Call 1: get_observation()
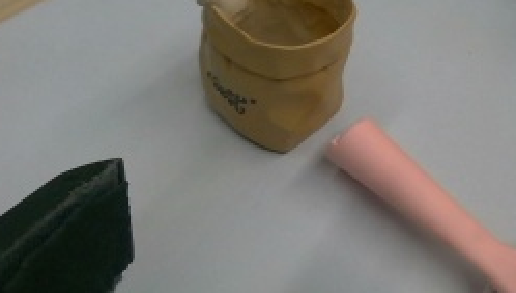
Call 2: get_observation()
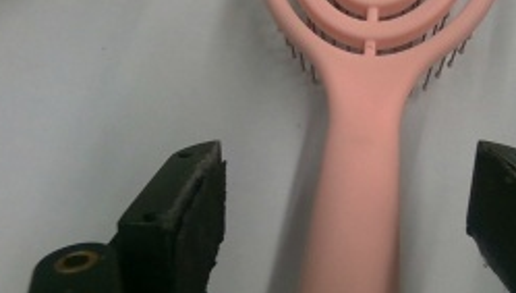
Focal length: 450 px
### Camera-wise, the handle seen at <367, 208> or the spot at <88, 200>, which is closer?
the handle seen at <367, 208>

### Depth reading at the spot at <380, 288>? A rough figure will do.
approximately 10 cm

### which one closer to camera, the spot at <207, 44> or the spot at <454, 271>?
the spot at <454, 271>

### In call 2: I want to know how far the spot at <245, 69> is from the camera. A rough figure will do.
approximately 16 cm

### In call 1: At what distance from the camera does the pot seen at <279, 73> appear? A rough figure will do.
approximately 21 cm

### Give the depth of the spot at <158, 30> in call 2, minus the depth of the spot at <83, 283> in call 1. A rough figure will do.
10 cm

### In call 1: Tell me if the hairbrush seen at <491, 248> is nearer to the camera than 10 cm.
nope

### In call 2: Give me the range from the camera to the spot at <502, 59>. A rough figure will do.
approximately 15 cm

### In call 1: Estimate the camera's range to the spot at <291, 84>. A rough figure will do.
approximately 22 cm

